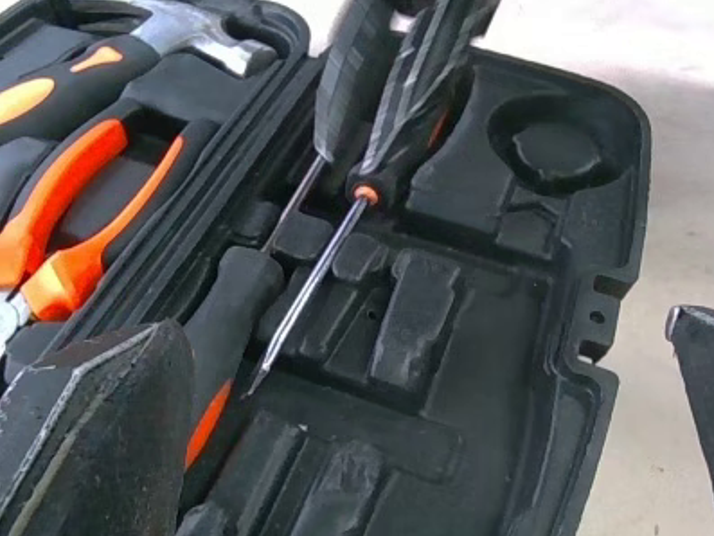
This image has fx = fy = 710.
In terms of distance to the camera, between the spot at pixel (x=238, y=60) and the spot at pixel (x=562, y=279) the larger belongs to the spot at pixel (x=238, y=60).
Of the spot at pixel (x=648, y=54) and the spot at pixel (x=189, y=121), the one in front from the camera's view is the spot at pixel (x=189, y=121).
The picture puts the spot at pixel (x=81, y=38) at a depth of 28.9 centimetres.
As the crow flies, the spot at pixel (x=648, y=54) to the spot at pixel (x=189, y=121) is 21.7 centimetres.
The camera depth at the spot at pixel (x=405, y=360) is 20.3 centimetres.
The Euclidean distance from the spot at pixel (x=562, y=279) to the spot at pixel (x=405, y=360) measures 6.2 centimetres.
